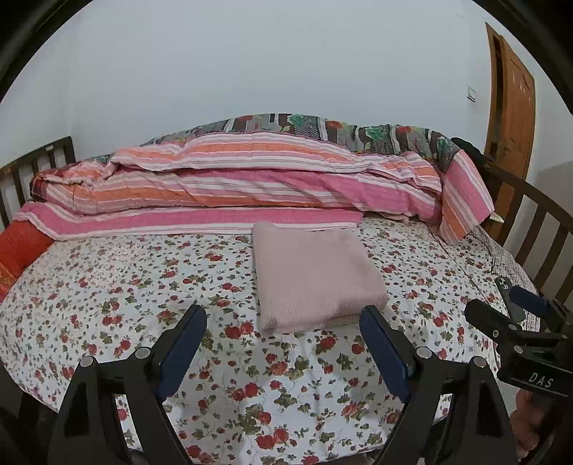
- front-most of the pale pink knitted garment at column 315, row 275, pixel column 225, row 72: The pale pink knitted garment at column 315, row 275
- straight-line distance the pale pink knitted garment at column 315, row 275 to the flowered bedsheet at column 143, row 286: 311mm
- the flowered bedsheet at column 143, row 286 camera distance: 346mm
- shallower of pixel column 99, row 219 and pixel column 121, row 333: Pixel column 121, row 333
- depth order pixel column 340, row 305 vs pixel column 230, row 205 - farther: Pixel column 230, row 205
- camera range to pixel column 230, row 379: 237mm
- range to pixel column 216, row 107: 717mm
